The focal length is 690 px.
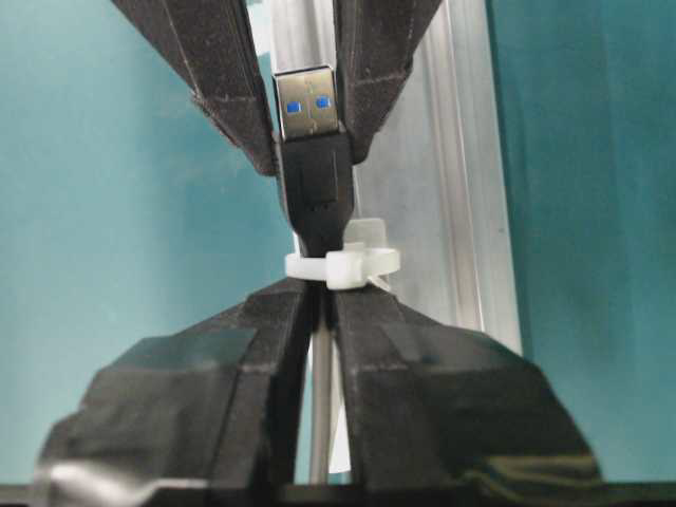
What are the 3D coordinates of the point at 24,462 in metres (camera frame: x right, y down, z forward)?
(-0.099, 0.062, 0.219)

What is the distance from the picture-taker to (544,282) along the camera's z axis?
8.60 inches

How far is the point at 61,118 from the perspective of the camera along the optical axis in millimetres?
211

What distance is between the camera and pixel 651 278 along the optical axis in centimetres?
22.0

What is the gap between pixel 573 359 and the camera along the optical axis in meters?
0.220

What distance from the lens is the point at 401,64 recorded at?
11.4 cm

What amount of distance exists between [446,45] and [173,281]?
10.7 cm

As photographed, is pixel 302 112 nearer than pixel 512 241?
Yes

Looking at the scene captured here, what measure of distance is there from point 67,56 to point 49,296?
0.074 metres

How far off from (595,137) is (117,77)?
5.85 inches

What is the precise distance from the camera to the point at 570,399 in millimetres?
221

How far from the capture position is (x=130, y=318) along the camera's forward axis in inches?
8.50

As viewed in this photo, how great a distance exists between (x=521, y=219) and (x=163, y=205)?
0.112 m

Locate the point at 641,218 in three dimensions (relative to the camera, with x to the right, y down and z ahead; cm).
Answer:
(9.7, -1.5, 21.8)

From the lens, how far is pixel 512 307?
195 millimetres

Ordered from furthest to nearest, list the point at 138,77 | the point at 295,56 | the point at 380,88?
the point at 138,77
the point at 295,56
the point at 380,88

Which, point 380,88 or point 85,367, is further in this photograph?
point 85,367

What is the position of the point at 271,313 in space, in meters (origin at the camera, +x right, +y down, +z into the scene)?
(-0.010, 0.008, 0.114)

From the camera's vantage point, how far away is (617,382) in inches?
8.72

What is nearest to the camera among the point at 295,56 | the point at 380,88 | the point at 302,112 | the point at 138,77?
the point at 380,88

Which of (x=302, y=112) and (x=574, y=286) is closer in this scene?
(x=302, y=112)

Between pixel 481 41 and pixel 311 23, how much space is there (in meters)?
0.046

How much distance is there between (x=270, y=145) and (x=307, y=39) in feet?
0.162
